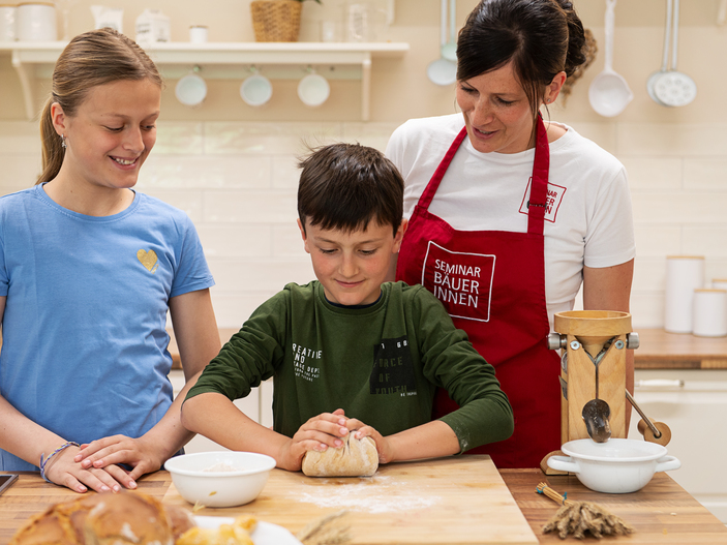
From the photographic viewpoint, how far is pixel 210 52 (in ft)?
7.99

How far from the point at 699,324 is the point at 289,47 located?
65.4 inches

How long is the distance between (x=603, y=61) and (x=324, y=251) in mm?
1869

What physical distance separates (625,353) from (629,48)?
191 cm

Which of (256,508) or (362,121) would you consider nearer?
(256,508)

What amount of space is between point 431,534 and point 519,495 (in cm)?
22

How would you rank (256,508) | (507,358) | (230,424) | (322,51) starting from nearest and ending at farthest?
(256,508) < (230,424) < (507,358) < (322,51)

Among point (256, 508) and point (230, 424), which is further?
point (230, 424)

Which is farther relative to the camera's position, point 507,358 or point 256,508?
point 507,358

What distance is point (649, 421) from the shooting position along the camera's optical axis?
1089 mm

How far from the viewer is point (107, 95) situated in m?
1.14

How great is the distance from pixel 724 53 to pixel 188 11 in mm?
1919

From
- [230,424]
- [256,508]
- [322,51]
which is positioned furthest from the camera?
[322,51]

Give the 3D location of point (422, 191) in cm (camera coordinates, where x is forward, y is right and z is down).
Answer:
(142, 11, -16)

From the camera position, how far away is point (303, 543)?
0.78 meters

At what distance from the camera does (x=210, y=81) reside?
2638mm

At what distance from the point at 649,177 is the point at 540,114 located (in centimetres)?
150

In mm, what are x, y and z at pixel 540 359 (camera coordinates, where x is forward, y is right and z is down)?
(1344, 324, 159)

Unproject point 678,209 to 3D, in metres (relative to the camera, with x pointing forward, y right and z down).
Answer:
(2.67, 1.15, -0.23)

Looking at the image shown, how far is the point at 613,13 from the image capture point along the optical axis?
255 centimetres

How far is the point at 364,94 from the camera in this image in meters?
2.55

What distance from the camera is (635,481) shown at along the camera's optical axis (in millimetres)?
976

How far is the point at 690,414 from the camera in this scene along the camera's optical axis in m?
2.22
